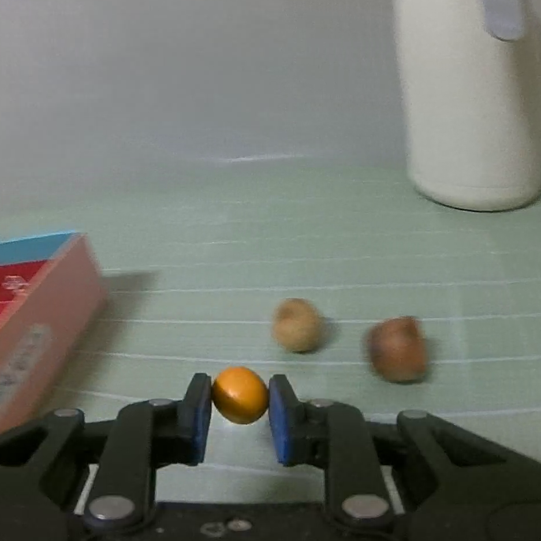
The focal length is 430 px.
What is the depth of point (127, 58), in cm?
45.9
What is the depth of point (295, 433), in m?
0.092
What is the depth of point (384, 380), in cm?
19.5
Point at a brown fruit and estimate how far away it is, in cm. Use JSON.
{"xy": [399, 349], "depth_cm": 17.4}
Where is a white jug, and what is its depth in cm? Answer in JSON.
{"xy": [472, 81], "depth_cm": 25.2}
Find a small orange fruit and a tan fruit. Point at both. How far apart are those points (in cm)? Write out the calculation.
Small orange fruit: at (239, 394), depth: about 12.4 cm
Tan fruit: at (297, 324), depth: about 21.4 cm
Difference across the image: about 3.1 cm
Depth difference = 21.4 - 12.4 = 9.0 cm
Distance = sqrt(difference across the image^2 + depth difference^2) = sqrt(3.1^2 + 9.0^2) = 9.5 cm
